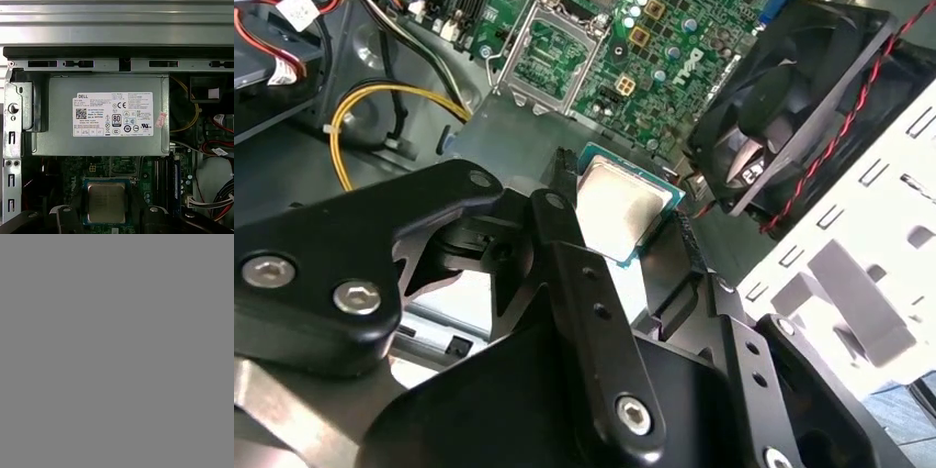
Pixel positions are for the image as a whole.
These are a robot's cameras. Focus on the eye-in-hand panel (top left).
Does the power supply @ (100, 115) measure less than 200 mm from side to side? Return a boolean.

true

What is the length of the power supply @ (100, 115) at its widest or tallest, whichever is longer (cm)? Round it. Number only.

11

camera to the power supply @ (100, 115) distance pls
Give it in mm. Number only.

186

